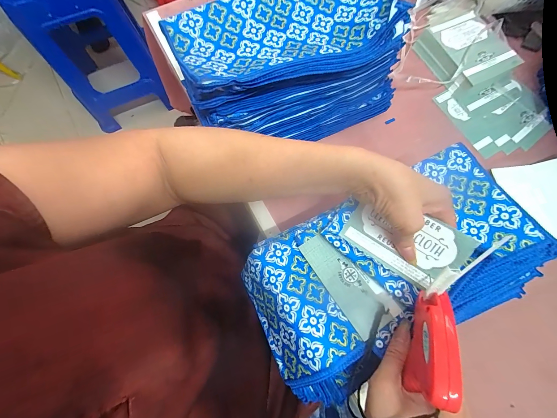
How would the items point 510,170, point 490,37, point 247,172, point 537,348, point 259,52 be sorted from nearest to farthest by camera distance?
1. point 247,172
2. point 259,52
3. point 537,348
4. point 510,170
5. point 490,37

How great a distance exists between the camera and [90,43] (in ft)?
4.083

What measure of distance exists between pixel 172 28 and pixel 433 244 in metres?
0.405

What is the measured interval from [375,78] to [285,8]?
0.171m

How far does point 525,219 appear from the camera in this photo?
0.939 feet

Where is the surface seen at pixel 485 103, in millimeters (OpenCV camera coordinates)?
(403, -206, 491)

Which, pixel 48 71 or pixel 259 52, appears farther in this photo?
pixel 48 71

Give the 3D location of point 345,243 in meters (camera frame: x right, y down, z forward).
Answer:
(0.079, 0.040, 0.297)

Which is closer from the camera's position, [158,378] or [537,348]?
[158,378]

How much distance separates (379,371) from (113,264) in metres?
0.252

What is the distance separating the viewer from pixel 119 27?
2.896ft

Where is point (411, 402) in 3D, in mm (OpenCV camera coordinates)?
(112, 164, 217)

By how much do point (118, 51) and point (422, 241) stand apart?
1668mm

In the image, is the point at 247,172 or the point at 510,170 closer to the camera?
the point at 247,172

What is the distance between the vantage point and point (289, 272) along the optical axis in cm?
29.2

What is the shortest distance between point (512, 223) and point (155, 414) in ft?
1.289

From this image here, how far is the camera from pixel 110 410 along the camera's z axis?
6.78 inches

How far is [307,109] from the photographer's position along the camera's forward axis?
0.390 meters

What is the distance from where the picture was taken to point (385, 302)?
27.5 cm

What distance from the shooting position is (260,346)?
331mm

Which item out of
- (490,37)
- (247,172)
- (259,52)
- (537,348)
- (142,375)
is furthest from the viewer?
(490,37)

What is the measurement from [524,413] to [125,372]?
50.2 centimetres

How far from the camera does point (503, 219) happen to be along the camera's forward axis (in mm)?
293
